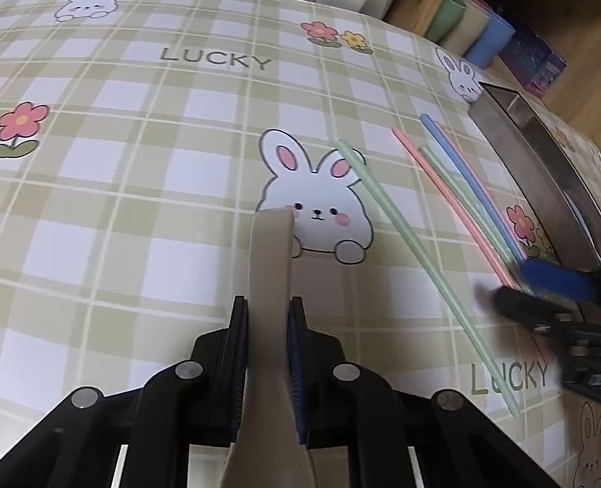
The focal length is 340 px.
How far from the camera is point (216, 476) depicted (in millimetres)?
120

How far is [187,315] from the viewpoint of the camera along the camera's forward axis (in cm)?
15.1

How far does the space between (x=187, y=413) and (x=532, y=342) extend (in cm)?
24.9

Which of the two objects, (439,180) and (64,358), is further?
(439,180)

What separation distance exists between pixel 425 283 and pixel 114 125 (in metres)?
0.219

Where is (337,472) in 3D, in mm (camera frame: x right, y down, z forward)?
(20, 108, 135)

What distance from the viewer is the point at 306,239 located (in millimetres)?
190

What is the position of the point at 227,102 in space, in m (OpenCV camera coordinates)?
(-0.051, -0.100, 0.224)

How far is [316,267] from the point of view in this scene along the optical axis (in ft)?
0.601

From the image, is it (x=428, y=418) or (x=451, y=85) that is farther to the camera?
(x=451, y=85)

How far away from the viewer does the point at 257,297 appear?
0.420ft

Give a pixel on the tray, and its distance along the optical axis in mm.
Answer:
(541, 177), 266 mm

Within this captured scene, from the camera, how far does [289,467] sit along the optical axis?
0.087 metres

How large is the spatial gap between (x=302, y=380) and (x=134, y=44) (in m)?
0.289

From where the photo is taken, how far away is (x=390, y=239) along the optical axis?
0.684 ft

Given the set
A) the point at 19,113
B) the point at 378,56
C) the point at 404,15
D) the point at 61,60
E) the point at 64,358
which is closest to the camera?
the point at 64,358

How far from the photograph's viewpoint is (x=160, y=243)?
0.531 feet

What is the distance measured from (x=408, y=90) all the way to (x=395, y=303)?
0.231 meters
